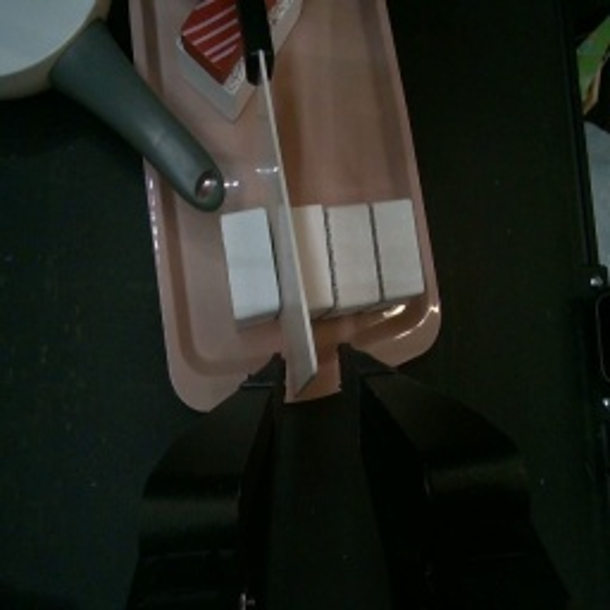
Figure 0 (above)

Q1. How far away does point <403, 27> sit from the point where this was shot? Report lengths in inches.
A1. 9.5 inches

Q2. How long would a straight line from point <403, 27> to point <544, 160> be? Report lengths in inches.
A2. 4.6 inches

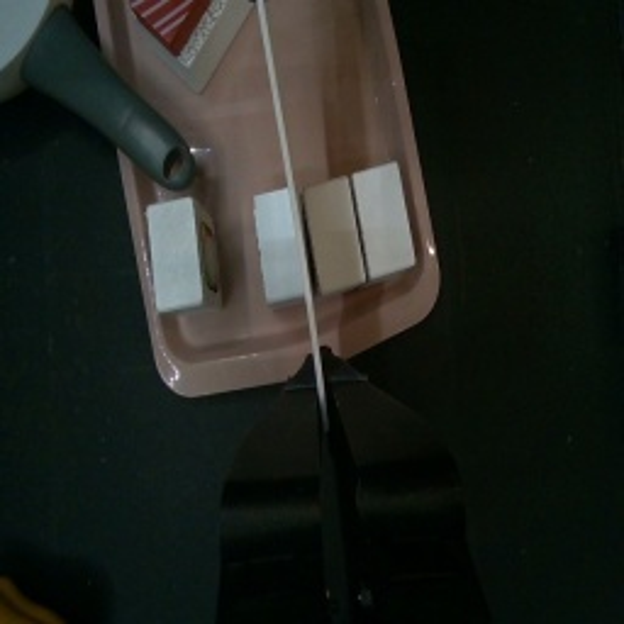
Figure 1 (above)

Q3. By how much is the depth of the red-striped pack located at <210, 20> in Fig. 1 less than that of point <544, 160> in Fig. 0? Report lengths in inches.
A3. 2.3 inches

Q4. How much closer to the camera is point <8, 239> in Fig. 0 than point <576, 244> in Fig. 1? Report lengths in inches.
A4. 1.1 inches

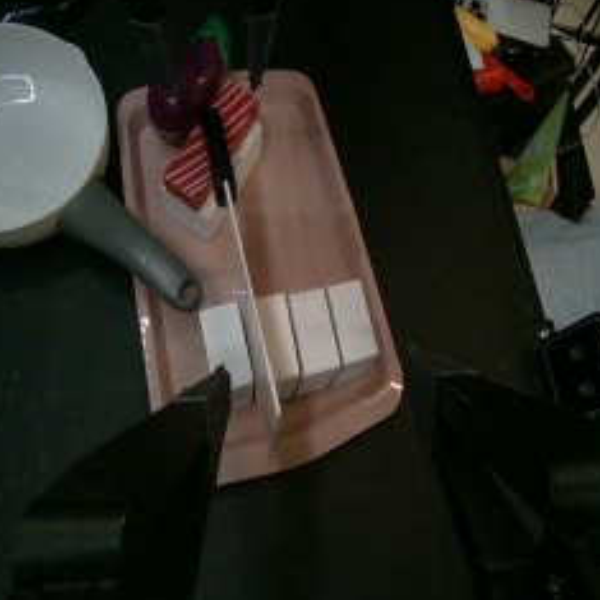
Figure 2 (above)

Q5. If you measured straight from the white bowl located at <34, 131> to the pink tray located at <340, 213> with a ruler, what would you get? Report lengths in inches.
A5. 8.3 inches

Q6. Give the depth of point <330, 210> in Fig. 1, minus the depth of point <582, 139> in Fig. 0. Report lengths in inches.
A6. -3.2 inches

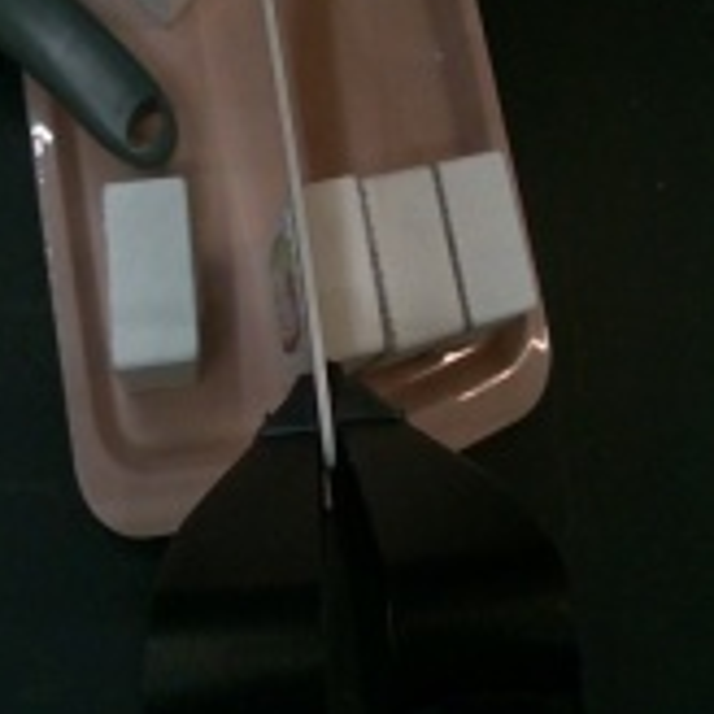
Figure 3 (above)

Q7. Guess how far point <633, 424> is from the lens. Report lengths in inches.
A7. 9.9 inches

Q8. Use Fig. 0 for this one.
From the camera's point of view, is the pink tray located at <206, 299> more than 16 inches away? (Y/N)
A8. N

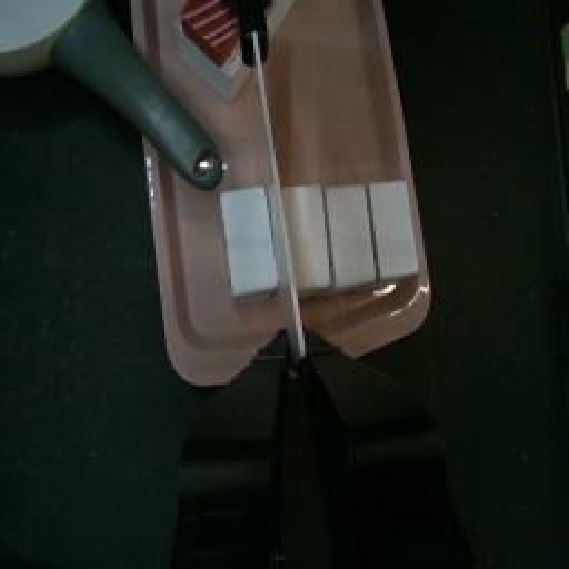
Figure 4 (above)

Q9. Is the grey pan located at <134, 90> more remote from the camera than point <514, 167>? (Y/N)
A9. N

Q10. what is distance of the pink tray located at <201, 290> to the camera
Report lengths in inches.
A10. 7.4 inches

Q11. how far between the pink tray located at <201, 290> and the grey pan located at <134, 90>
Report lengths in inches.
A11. 3.2 inches

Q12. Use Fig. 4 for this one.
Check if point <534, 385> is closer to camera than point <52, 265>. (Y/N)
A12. N

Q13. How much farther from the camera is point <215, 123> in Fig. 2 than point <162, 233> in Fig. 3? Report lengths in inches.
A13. 2.7 inches

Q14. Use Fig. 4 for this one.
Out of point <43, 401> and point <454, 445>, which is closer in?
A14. point <43, 401>

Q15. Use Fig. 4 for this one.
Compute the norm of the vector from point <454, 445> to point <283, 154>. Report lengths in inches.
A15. 6.6 inches

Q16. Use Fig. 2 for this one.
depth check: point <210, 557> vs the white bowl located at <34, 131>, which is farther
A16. the white bowl located at <34, 131>

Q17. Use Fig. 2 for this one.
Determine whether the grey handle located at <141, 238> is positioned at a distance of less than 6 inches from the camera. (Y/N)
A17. N

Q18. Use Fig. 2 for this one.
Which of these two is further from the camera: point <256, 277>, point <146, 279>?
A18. point <256, 277>

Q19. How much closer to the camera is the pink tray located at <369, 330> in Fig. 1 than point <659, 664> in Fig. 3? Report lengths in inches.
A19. 1.7 inches

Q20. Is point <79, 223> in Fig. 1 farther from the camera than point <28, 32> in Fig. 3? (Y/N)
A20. Y

